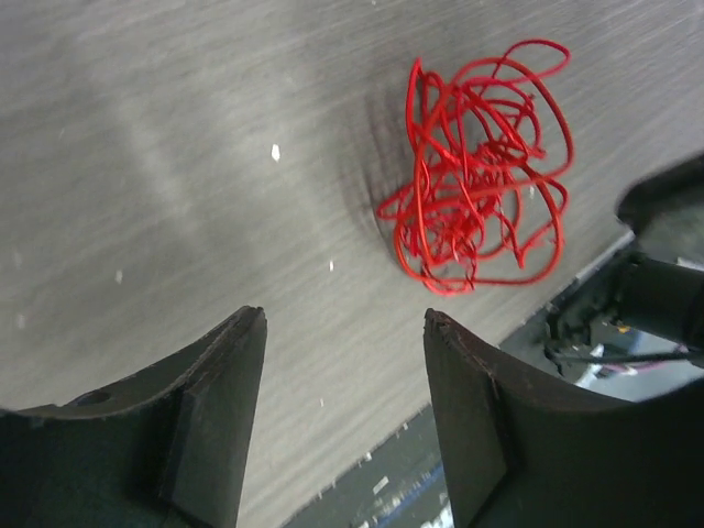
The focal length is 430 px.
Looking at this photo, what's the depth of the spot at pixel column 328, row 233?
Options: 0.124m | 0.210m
0.210m

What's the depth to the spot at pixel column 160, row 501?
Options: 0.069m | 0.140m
0.069m

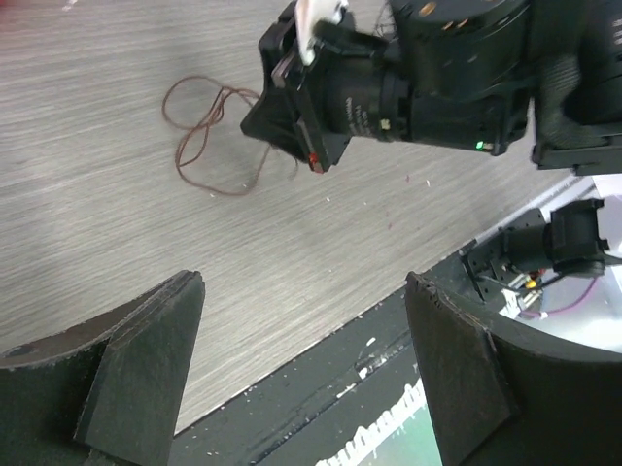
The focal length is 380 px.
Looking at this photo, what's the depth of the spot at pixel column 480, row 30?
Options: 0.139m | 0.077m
0.139m

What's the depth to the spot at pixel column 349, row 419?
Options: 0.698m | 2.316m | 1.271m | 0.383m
0.383m

